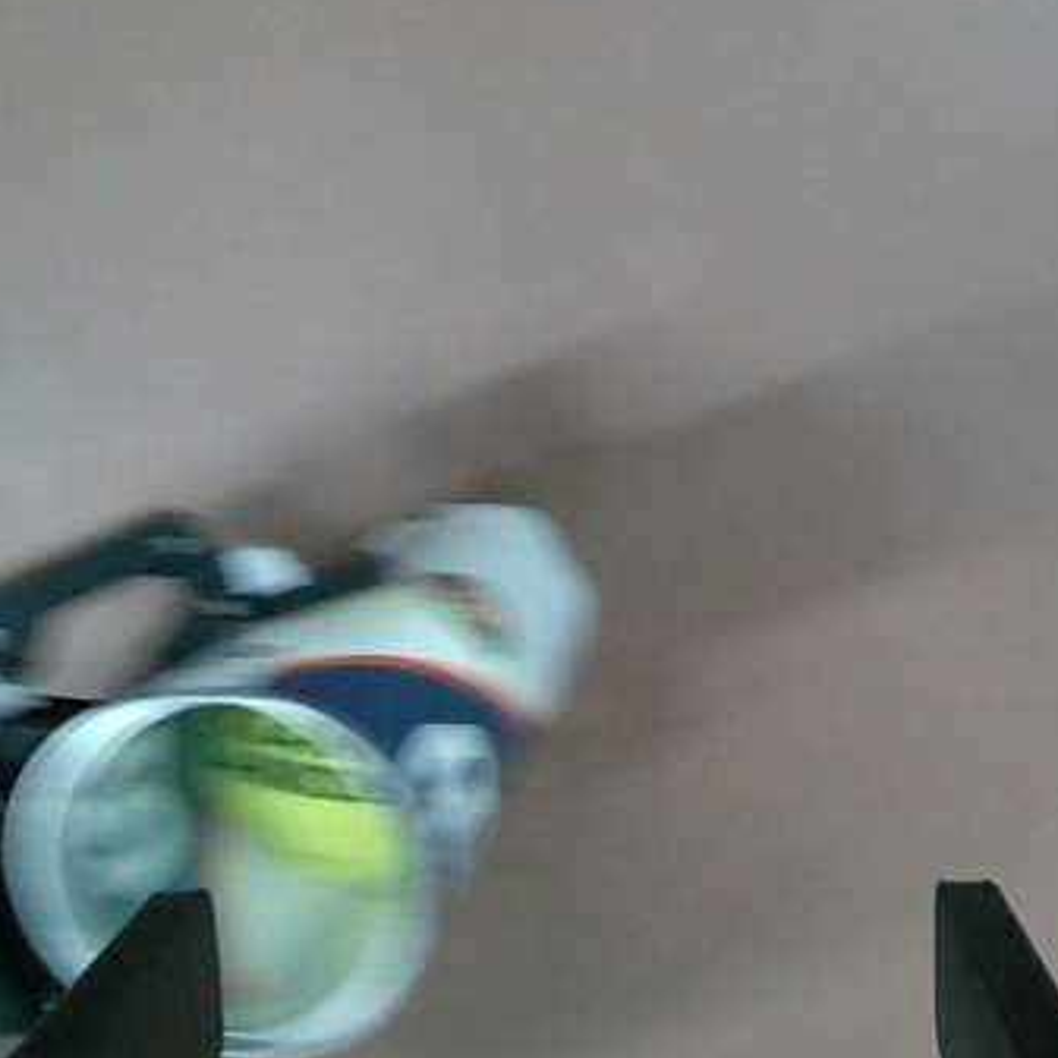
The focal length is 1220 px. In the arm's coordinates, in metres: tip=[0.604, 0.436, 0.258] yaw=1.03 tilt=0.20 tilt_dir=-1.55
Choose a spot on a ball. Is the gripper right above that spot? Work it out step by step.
Ball: pixel (300, 807)
Going straight down, the gripper lands at: (749, 475)
Offset right in the picture ≈ -0.080 m
Offset up in the picture ≈ -0.033 m
Picture right, in the arm's axes = (cos(yaw), sin(yaw)) = (cos(1.03), sin(1.03)) = (0.515, 0.857)
Picture up, in the arm's axes = (-sin(yaw), cos(yaw)) = (-0.857, 0.515)
Move = offset right × picture right + offset up × picture up = -0.080 × (0.515, 0.857) + (-0.033) × (-0.857, 0.515) = (-0.013, -0.086) m
Target = tip + move = (0.604, 0.436) + (-0.013, -0.086) = (0.591, 0.350) m
Length of the move = √((-0.013)² + (-0.086)²) = 0.087 m
Lined up (within 0.02 m)? 0.087 ≥ 0.02, so no
